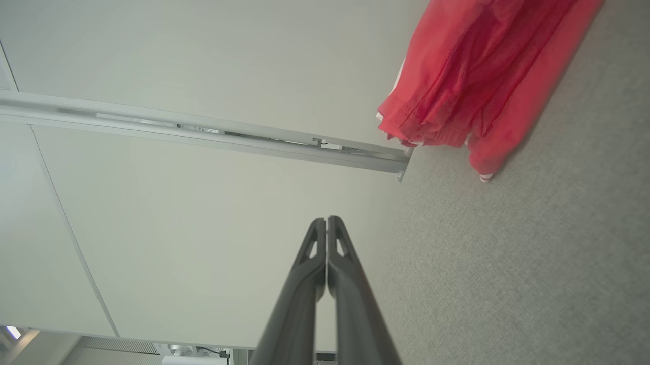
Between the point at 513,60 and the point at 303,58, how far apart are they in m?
0.503

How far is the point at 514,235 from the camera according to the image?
17.5 centimetres

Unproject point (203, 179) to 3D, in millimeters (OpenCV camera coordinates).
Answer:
(-355, -67, 726)

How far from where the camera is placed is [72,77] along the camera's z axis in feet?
1.910

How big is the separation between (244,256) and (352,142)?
52.8 centimetres

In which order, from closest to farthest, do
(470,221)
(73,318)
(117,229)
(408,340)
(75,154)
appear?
(470,221), (408,340), (75,154), (117,229), (73,318)

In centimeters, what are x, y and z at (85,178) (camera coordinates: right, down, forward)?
(-70.3, -7.0, 70.8)

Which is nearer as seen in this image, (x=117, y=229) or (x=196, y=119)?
(x=196, y=119)

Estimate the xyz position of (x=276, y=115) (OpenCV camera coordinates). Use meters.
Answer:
(-0.126, -0.226, 0.643)

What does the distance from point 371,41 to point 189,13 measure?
0.407 metres

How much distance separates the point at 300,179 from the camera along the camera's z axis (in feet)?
2.371

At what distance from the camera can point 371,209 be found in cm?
76.1

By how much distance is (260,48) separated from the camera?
572 mm

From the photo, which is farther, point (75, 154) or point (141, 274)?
point (141, 274)

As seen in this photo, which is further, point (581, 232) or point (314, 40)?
point (314, 40)

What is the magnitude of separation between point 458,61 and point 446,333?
0.228 metres

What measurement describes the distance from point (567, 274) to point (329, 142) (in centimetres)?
58.9

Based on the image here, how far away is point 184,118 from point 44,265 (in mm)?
822

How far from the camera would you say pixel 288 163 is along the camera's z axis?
27.74 inches

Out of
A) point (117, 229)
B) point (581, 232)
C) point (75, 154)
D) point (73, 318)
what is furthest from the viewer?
point (73, 318)

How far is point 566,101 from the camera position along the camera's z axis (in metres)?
0.154

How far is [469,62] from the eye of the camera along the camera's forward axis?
0.173m

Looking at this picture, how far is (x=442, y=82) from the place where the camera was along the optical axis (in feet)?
0.587
